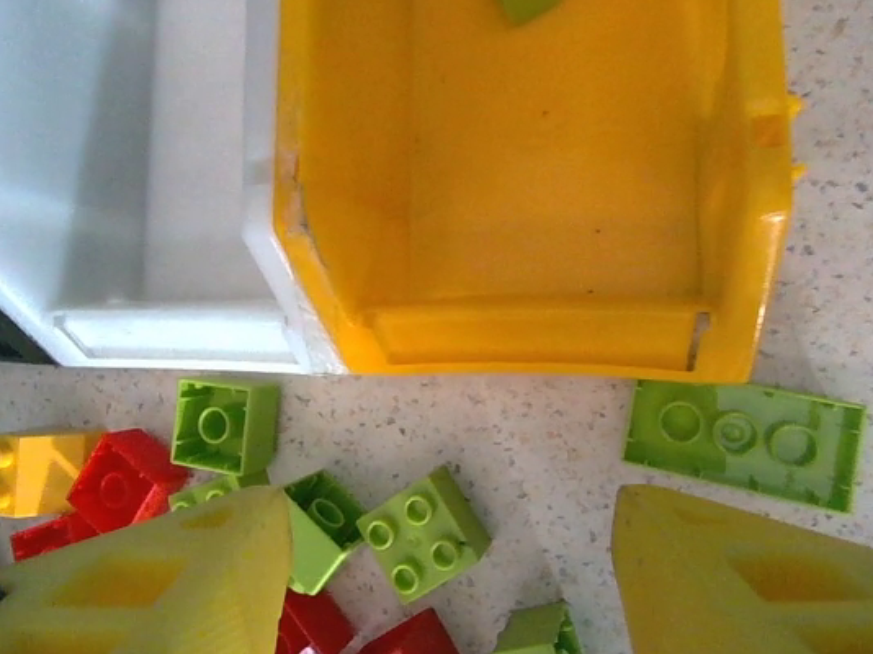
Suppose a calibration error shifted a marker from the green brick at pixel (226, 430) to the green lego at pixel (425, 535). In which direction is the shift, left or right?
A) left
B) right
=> B) right
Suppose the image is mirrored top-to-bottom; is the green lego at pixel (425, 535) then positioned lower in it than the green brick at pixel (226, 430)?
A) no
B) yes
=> A) no
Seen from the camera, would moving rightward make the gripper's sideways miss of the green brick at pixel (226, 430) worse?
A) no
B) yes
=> B) yes
